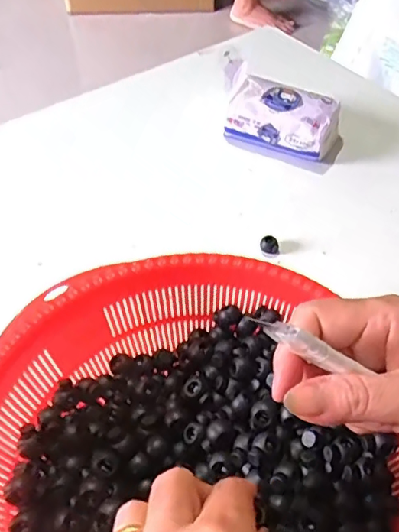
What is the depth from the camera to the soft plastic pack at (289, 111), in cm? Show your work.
Edges: (229, 102), (338, 134)
Actual size parallel to the image plane ≈ 11.9 cm
Size in pixels = √((338 − 229)² + (134 − 102)²) = 114 px
Focal length ≈ 520 px
Distance from the camera = focal length × actual size ÷ size in pixels = 520 × 11.9 ÷ 114 = 54.3 cm
